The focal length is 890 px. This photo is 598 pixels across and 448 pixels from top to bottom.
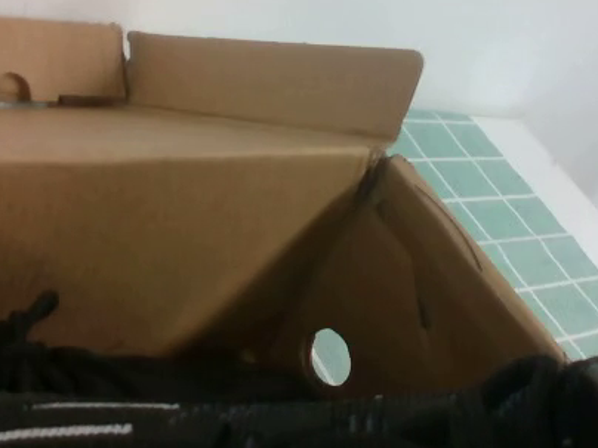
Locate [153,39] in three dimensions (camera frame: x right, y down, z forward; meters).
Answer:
(-0.071, -0.090, 0.439)

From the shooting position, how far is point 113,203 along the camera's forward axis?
287 millimetres

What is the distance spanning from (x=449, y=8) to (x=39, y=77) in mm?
274

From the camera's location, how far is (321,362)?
410mm

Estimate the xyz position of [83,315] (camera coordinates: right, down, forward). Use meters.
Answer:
(-0.076, 0.032, 0.317)

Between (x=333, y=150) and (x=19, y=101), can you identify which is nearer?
(x=333, y=150)

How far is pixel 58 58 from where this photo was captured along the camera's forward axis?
0.432 m

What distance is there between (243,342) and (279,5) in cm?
21.5

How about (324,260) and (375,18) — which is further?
(375,18)

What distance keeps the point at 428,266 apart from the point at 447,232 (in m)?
0.016

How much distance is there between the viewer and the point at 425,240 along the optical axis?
1.062ft

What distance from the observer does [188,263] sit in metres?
0.328

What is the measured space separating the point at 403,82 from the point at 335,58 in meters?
0.032

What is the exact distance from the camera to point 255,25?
0.511m

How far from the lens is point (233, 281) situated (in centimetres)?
34.9

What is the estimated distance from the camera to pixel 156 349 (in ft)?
1.159

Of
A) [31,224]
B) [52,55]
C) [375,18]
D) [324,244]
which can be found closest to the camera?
[31,224]

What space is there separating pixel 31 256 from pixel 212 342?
0.349 feet

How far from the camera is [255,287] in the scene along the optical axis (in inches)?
14.14

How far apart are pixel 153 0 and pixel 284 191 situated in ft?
0.594

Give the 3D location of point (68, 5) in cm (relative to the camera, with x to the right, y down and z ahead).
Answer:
(-11.1, -10.5, 43.6)

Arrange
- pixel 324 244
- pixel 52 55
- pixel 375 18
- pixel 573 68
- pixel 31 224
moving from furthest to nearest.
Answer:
pixel 573 68
pixel 375 18
pixel 52 55
pixel 324 244
pixel 31 224

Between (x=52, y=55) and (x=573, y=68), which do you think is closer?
(x=52, y=55)
